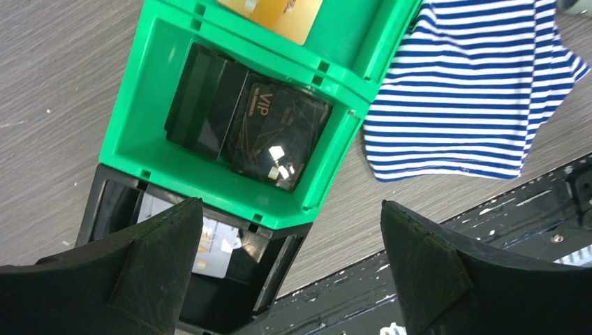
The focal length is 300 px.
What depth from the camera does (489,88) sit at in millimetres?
275

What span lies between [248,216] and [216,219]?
0.026m

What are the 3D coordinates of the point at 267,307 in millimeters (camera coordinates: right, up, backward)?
(-29, -141, -307)

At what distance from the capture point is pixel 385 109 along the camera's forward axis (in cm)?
28.0

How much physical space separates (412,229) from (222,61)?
0.219 meters

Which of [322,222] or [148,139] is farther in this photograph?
[322,222]

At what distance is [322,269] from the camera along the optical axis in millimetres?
338

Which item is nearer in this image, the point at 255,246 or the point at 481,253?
the point at 481,253

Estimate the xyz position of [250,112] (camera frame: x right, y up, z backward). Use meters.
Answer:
(-0.041, 0.051, -0.271)

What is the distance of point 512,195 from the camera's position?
0.324 m

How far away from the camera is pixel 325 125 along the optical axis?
0.282m

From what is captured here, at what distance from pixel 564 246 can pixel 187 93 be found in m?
0.435

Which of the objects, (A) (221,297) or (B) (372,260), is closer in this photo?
(A) (221,297)

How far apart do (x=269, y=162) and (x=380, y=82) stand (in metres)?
0.121

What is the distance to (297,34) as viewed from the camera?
10.51 inches

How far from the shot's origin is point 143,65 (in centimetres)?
20.4

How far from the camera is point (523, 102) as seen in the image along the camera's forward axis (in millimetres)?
273

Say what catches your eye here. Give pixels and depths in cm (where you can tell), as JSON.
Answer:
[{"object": "gold credit card", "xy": [276, 10]}, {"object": "green bin", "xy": [150, 149], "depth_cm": 24.8}, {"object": "white credit card", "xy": [210, 241], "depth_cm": 31.0}, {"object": "black VIP card", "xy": [276, 128], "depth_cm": 27.7}]
